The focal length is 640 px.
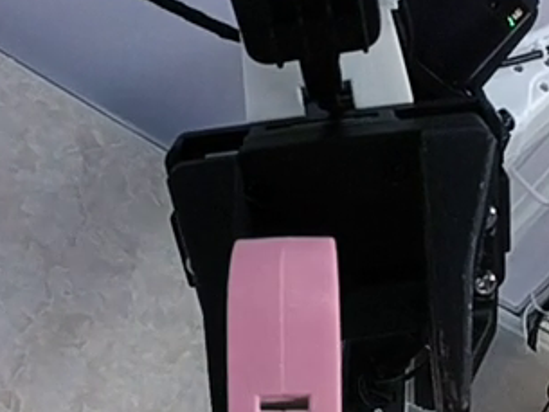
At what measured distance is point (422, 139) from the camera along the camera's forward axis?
0.537 ft

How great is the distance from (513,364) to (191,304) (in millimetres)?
438

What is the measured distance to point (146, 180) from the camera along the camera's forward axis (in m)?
0.663

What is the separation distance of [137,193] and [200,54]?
0.190m

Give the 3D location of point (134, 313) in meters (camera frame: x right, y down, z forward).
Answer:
(-0.119, 0.093, 0.529)

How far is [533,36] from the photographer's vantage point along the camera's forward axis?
13.55 inches

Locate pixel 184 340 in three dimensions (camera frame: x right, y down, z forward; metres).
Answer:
(-0.077, 0.117, 0.537)

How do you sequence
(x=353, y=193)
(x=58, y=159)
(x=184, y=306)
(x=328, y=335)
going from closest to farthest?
1. (x=328, y=335)
2. (x=353, y=193)
3. (x=184, y=306)
4. (x=58, y=159)

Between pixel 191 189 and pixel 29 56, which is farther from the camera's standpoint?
pixel 29 56

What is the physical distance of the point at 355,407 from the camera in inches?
22.23

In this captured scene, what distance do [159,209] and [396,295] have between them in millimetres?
481

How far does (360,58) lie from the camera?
0.597 ft

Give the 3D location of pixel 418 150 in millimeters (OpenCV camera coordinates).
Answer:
(38, -14, 165)

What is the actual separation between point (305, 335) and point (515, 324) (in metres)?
0.822

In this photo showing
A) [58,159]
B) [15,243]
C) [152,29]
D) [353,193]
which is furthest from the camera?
[152,29]

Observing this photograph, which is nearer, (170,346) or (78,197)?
(170,346)

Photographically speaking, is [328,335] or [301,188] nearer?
[328,335]

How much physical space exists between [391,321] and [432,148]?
56 millimetres

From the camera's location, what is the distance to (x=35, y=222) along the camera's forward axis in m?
0.541

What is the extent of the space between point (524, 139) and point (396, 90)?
0.169 metres

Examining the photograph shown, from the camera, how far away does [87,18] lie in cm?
72.2

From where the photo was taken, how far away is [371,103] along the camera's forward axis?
0.616 feet

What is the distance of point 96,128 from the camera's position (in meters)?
0.676
